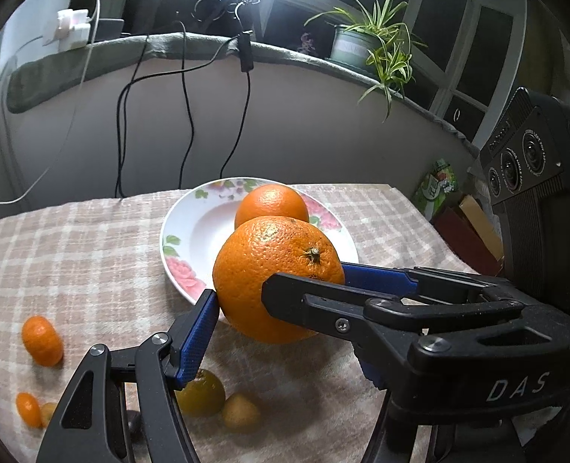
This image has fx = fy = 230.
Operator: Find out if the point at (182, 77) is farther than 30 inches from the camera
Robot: No
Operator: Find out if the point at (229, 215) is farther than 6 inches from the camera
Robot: Yes
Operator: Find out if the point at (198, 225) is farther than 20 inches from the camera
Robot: No
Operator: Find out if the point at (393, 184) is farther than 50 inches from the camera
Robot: No
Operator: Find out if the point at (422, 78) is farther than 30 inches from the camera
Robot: Yes
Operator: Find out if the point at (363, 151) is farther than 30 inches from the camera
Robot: No
